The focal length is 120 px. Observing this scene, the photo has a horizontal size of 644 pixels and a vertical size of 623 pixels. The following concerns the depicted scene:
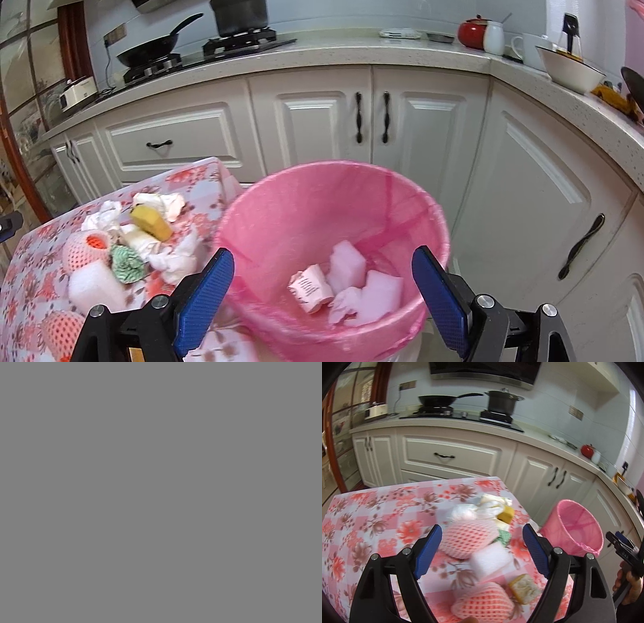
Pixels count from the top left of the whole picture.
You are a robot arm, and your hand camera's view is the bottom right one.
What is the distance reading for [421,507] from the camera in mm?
334

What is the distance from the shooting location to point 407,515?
0.302m

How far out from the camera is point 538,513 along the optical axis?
2.708ft

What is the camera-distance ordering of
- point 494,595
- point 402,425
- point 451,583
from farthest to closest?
point 402,425, point 451,583, point 494,595

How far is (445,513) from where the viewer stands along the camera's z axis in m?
0.341

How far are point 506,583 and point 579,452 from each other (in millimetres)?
1203

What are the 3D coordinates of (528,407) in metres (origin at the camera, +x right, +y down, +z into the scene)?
(0.407, -0.774, 0.852)

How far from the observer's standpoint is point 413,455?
683 millimetres

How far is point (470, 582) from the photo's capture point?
8.14 inches

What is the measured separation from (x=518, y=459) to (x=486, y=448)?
6.90 inches

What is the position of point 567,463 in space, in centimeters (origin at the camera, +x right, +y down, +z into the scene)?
(47.9, -17.1, 56.4)

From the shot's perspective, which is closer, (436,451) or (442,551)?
(442,551)

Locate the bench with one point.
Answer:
[372,510]

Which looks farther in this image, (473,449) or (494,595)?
(473,449)

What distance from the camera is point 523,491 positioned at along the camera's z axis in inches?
28.79

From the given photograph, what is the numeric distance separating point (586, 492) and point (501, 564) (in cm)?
82.6

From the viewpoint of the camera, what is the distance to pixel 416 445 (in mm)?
637

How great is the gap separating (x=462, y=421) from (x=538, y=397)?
2.722 feet
